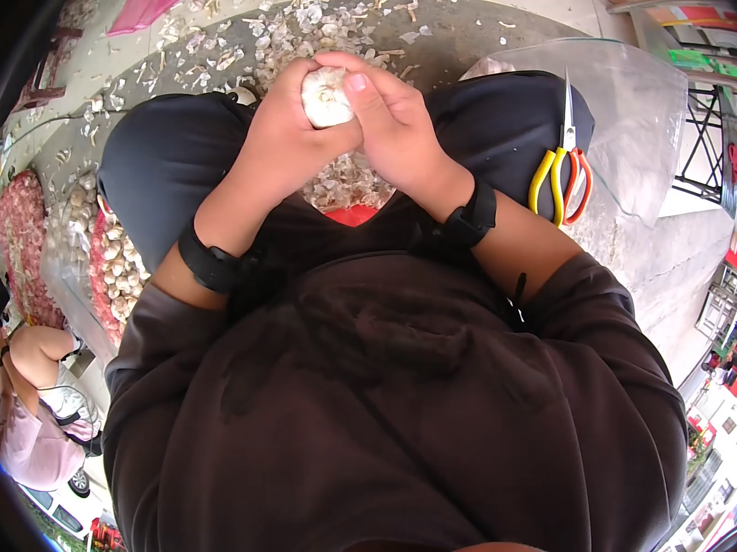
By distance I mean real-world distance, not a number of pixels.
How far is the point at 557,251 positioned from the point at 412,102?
0.630ft

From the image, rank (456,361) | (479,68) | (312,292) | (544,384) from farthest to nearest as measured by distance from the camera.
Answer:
(479,68) → (312,292) → (456,361) → (544,384)

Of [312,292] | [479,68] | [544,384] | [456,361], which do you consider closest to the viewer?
[544,384]

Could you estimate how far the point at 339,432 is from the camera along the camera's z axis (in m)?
0.134

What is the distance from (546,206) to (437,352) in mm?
227

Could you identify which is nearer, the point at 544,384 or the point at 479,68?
the point at 544,384

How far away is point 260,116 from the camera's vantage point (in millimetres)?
179

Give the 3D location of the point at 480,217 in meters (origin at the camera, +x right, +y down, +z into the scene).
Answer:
(0.093, -0.049, 0.220)

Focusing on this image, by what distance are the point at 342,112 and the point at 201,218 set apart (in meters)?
0.136

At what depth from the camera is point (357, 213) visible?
0.678 meters

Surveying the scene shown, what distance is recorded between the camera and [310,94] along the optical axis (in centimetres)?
17.2

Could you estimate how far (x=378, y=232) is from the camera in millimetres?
339

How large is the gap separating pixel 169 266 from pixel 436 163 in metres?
0.237

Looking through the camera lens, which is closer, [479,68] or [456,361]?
[456,361]

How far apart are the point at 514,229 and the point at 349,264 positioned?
0.528 ft

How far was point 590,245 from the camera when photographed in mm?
879

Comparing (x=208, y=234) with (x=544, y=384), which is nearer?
(x=544, y=384)

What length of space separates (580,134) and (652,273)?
1.646 metres

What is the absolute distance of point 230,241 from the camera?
21.0 cm

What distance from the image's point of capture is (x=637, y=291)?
1.086 m

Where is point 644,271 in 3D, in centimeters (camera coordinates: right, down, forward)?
(152.5, -2.5, 101.3)

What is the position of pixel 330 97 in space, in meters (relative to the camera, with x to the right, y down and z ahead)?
(-0.030, -0.127, 0.172)

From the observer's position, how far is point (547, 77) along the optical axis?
0.214 m
